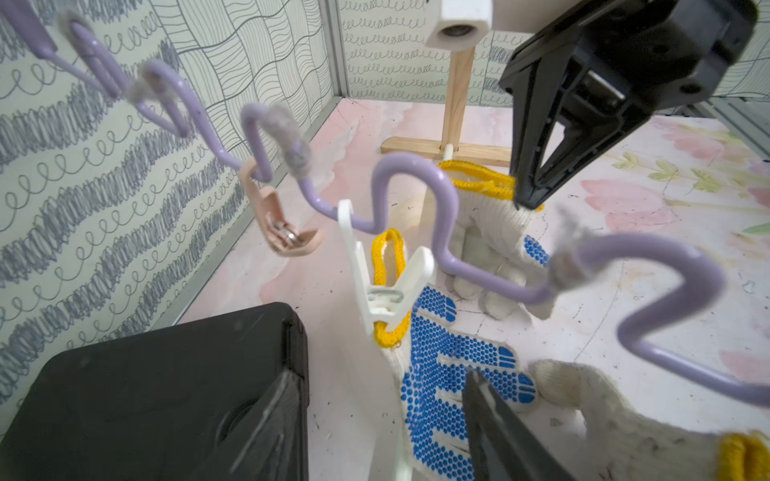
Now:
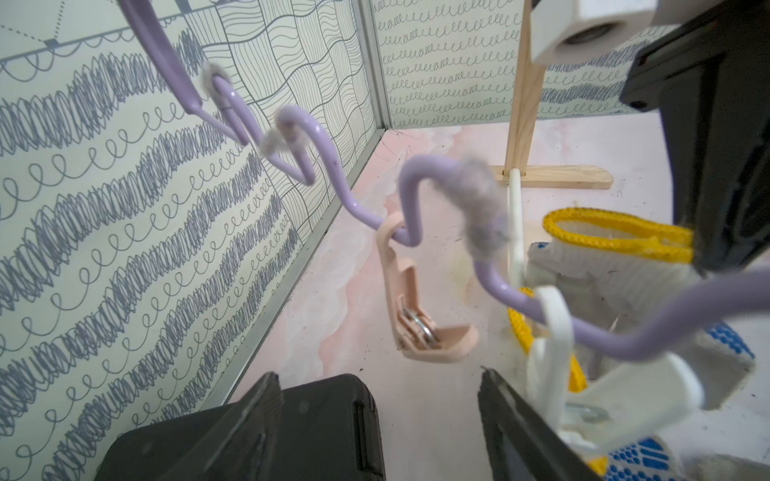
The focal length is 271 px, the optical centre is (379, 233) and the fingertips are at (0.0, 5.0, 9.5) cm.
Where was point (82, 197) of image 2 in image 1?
[6, 120]
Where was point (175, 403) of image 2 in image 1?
[112, 335]
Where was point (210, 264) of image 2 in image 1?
[150, 207]
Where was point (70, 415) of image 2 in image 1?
[1, 333]
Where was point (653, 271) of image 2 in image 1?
[494, 206]
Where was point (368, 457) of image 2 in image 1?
[292, 362]
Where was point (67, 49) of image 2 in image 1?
out of view
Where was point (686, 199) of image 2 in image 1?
[515, 158]
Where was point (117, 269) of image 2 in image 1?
[47, 198]
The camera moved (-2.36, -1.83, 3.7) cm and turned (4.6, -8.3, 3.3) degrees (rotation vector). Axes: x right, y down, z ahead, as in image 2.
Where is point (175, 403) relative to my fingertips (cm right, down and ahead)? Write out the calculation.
Same point in image 1: (112, 335)
Lens distortion: small, but non-square pixels can throw off triangulation
Depth: about 24.8 cm
Right of the camera: about -18.8 cm
Down from the camera: about 14.6 cm
From the fingertips = (right, down, depth) - fingertips = (-18.8, 14.6, 24.8) - (0.0, 5.0, 9.5) = (-18.8, 9.6, 15.3) cm
Is that point where the fingertips would close? no
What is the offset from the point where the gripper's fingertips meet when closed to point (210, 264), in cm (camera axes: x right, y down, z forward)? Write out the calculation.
Same point in image 1: (150, 207)
Lens distortion: small, but non-square pixels can throw off triangulation
Depth: about 27.3 cm
Right of the camera: about -17.1 cm
Down from the camera: about 2.9 cm
From the fingertips = (right, down, depth) - fingertips = (-17.1, 2.9, 27.3) - (0.0, 5.0, 9.5) = (-17.1, -2.1, 17.8) cm
Is that point where the fingertips would close? no
